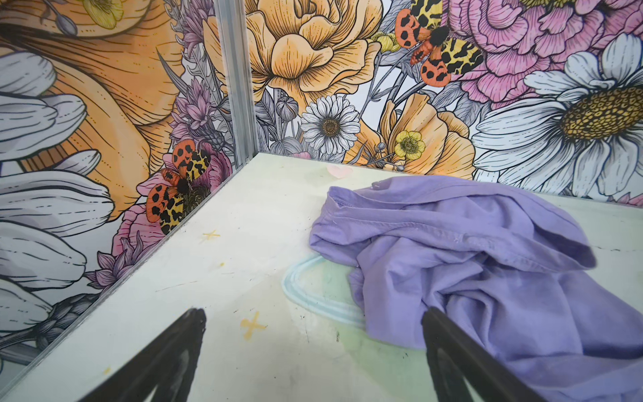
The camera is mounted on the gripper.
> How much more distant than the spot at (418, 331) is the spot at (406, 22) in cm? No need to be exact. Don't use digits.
eighteen centimetres
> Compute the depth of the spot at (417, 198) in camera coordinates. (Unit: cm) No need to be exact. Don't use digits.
twenty-four centimetres
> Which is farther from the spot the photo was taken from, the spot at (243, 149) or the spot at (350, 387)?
the spot at (243, 149)
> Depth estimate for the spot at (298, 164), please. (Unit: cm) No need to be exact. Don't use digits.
forty-seven centimetres
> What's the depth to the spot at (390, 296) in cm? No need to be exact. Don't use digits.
nineteen centimetres
